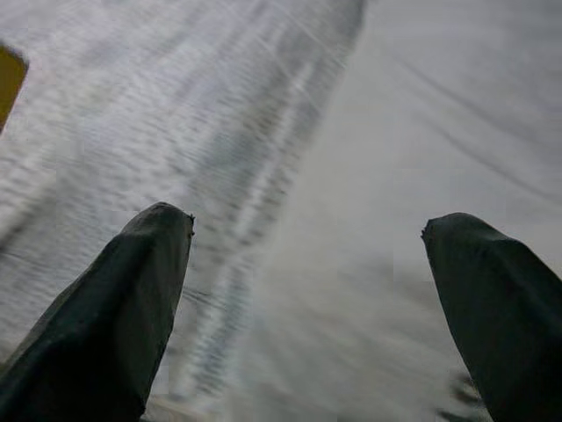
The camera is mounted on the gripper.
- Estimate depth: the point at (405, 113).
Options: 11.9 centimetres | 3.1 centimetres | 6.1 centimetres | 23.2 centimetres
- 23.2 centimetres
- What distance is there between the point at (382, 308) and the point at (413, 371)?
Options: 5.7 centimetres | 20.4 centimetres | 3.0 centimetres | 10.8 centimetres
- 3.0 centimetres
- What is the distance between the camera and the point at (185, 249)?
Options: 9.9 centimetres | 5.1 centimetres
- 9.9 centimetres
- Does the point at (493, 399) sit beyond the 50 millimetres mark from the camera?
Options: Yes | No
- Yes
